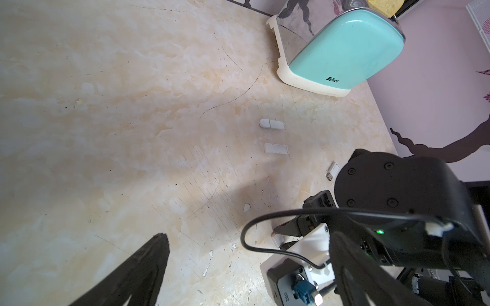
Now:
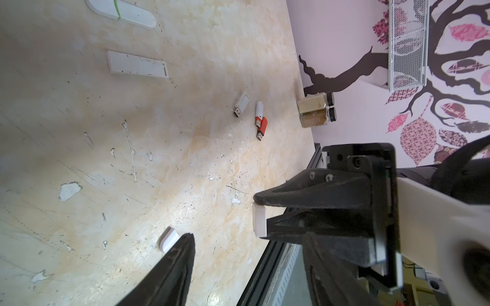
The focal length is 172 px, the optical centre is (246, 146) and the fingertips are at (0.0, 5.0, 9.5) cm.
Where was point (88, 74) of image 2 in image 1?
[257, 154]
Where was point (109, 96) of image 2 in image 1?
[262, 164]
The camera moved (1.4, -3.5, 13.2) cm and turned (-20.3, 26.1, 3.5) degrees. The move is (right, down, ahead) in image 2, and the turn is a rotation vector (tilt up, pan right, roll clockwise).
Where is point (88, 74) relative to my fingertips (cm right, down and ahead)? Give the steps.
Same point in image 1: (257, 154)
Lens distortion: small
Corrected for the turn = (257, 154) rotated by (20.3, -26.1, -3.5) degrees = (171, 90)
Shift in x = 171 - 88 = 83 px
Pixels from centre = 171 - 246 = -75 px
Depth = (focal length × move right - pixels from centre × move ahead) / shift = (172 × 1.4 - (-75) × 13.2) / 83 = (240.8 - (-990)) / 83 = 1230.8 / 83 = 14.8 cm
Right of the camera ≈ -13.7 cm
Down from the camera ≈ -5.8 cm
Offset = (right, down, depth) - fingertips = (-13.7, -5.8, 14.8) - (0.0, 5.0, 9.5) = (-13.7, -10.8, 5.3) cm
Between the fingers? no
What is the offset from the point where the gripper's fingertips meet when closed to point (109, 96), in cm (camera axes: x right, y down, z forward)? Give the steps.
Same point in image 1: (262, 164)
Lens distortion: small
Corrected for the turn = (262, 164) rotated by (20.3, -26.1, -3.5) degrees = (178, 102)
Shift in x = 178 - 109 = 69 px
Pixels from centre = 178 - 246 = -68 px
Depth = (focal length × move right - pixels from centre × move ahead) / shift = (172 × 1.4 - (-68) × 13.2) / 69 = (240.8 - (-897.6)) / 69 = 1138.4 / 69 = 16.5 cm
Right of the camera ≈ -13.3 cm
Down from the camera ≈ -4.5 cm
Offset = (right, down, depth) - fingertips = (-13.3, -4.5, 16.5) - (0.0, 5.0, 9.5) = (-13.3, -9.5, 7.0) cm
Between the fingers? no
